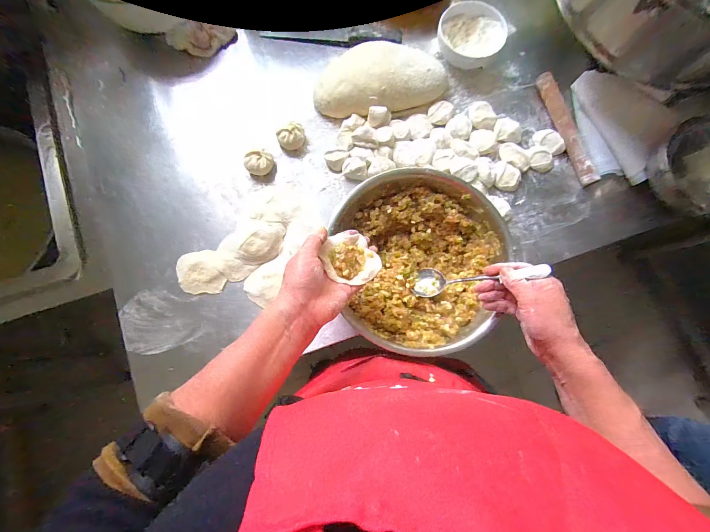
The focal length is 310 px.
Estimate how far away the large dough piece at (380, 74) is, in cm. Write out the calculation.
Edges: (313, 91), (447, 74)
Physical size parallel to the image plane: about 23.8 cm
Size in pixels = sqrt((447 - 313)^2 + (91 - 74)^2) = 135 px
Distance = focal length * physical size / size in pixels = 310 * 23.8 / 135 = 54.7 cm
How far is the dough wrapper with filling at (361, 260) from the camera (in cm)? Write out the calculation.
Edges: (320, 258), (380, 258)
Physical size parallel to the image plane: about 7.3 cm
Size in pixels = 380 - 320 = 60 px
Distance = focal length * physical size / size in pixels = 310 * 7.3 / 60 = 37.7 cm
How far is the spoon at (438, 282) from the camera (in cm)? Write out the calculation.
Edges: (413, 282), (548, 276)
Physical size parallel to the image plane: about 17.6 cm
Size in pixels = sqrt((548 - 413)^2 + (282 - 276)^2) = 135 px
Distance = focal length * physical size / size in pixels = 310 * 17.6 / 135 = 40.4 cm
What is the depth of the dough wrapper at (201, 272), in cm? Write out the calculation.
Edges: (177, 277), (226, 277)
Physical size parallel to the image plane: about 7.9 cm
Size in pixels = 226 - 177 = 49 px
Distance = focal length * physical size / size in pixels = 310 * 7.9 / 49 = 50.0 cm
